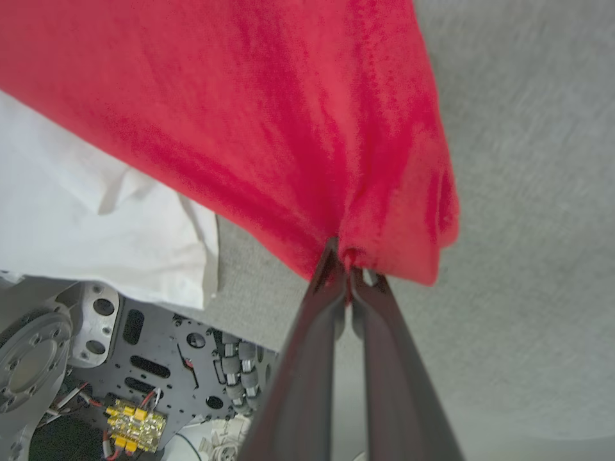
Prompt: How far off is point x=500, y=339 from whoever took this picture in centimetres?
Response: roughly 15 cm

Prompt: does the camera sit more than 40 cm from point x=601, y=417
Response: nope

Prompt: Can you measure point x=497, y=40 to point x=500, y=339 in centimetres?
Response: roughly 14 cm

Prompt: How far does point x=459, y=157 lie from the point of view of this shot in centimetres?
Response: roughly 12 cm

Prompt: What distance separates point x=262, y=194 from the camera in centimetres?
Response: roughly 15 cm

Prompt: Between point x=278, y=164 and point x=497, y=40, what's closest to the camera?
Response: point x=497, y=40

